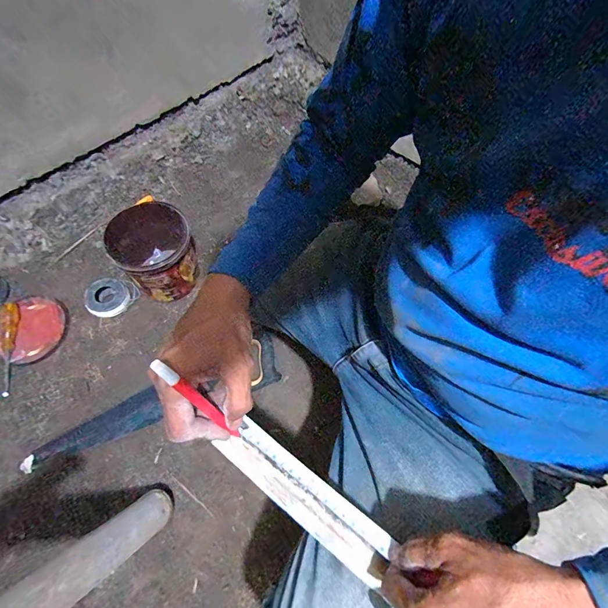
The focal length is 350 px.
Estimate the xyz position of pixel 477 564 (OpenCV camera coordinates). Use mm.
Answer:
(115, 173, 230)

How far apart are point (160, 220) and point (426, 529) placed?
2.387 ft

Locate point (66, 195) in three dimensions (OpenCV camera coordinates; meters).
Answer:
(-0.594, -0.271, 0.866)

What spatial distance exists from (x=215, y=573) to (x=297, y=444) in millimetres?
240

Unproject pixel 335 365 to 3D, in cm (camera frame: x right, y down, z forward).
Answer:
(4.4, 8.5, 48.0)

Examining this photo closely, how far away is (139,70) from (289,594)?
102.2 centimetres

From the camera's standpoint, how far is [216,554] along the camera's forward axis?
0.58m

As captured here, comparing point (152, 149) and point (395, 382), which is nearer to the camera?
point (395, 382)

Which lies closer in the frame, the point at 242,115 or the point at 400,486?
the point at 400,486

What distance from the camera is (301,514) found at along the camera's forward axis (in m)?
0.32

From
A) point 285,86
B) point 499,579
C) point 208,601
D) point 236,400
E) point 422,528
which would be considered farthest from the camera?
point 285,86

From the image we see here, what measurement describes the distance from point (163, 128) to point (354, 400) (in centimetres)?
90.0

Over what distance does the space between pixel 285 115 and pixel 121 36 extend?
0.45 m

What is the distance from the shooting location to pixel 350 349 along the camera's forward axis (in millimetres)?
442

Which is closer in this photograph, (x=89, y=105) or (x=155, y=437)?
(x=155, y=437)

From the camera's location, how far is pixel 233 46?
93.6 centimetres

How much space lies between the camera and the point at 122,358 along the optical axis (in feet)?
2.39

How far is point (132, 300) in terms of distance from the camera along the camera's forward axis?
78.5 centimetres

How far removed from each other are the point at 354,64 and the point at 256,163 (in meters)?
0.70

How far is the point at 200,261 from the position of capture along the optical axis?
2.686 ft

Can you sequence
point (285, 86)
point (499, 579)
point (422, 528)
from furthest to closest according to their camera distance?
point (285, 86) → point (422, 528) → point (499, 579)

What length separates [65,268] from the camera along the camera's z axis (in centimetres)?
81.1

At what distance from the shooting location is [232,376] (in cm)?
28.8
